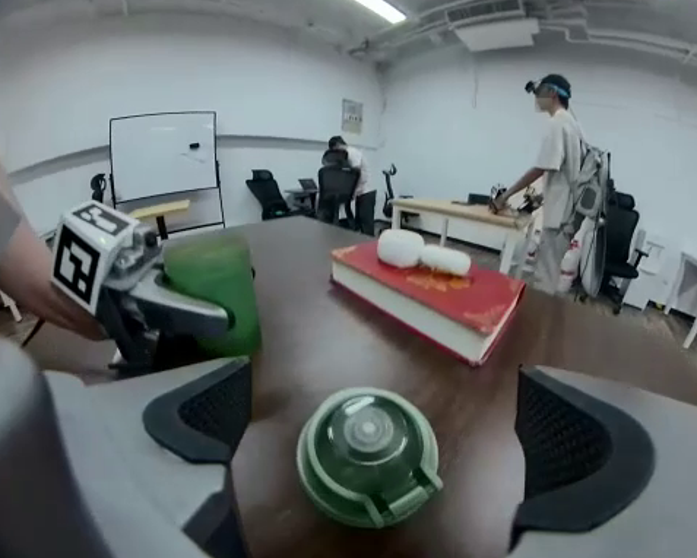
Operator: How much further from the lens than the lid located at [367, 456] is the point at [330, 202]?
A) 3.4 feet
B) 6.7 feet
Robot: B
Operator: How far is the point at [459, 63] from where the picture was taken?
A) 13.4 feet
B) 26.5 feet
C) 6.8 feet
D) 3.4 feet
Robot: C
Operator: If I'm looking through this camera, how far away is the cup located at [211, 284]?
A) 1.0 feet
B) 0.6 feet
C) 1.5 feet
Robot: B
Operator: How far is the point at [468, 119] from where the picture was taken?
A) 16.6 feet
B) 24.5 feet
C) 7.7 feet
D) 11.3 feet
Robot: C
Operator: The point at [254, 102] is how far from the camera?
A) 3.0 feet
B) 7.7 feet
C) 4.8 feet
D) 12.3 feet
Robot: B
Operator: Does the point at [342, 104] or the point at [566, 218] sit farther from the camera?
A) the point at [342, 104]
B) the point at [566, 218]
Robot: A
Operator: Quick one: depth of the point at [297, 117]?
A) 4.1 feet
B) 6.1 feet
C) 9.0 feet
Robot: C
